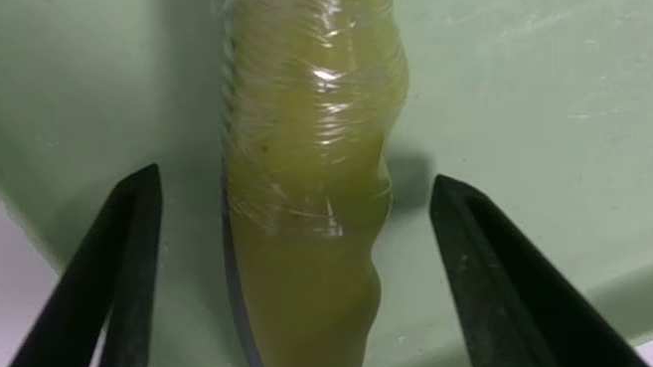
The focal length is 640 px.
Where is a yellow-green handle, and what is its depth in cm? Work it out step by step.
Position in the image: (310, 201)
Opposite edges: (225, 154), (383, 159)
Apparent size = sqrt((383 - 225)^2 + (159 - 154)^2) = 158 px
True size ≈ 2.5 cm
Distance from the camera = focal length * true size / apparent size = 640 * 2.5 / 158 = 10.1 cm
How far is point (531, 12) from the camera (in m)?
0.115
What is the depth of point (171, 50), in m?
0.118
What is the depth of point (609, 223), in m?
0.135
